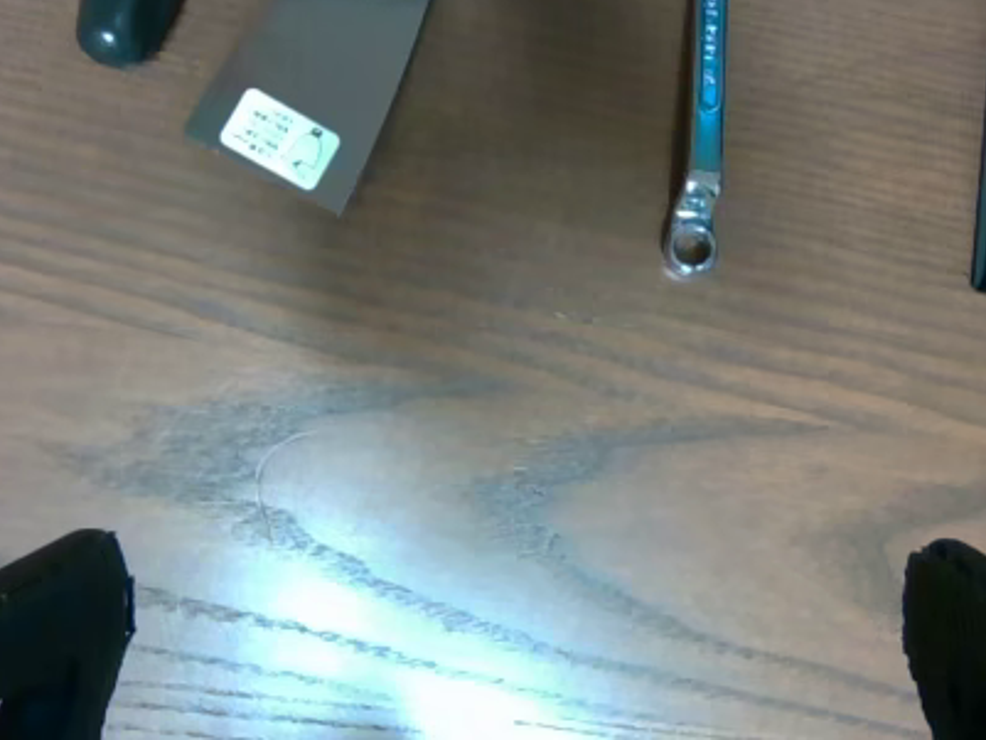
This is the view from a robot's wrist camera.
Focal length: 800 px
If pixel rows were numbered from the bottom of the photo upward, which of the wrench at (692, 227) or the putty knife at (298, 102) would sit on a lower-numbered row?
the wrench
Pushing the putty knife at (298, 102) over toward the wrench at (692, 227): right or left, camera view?
right
Measuring the gap starting at the wrench at (692, 227) and ending at the gripper, which direction would the ruler point, from the camera's view, right or left?
left
Where should a robot be, right or left of the putty knife at (298, 102), to push it away from the side edge of the picture it's nearest?
left
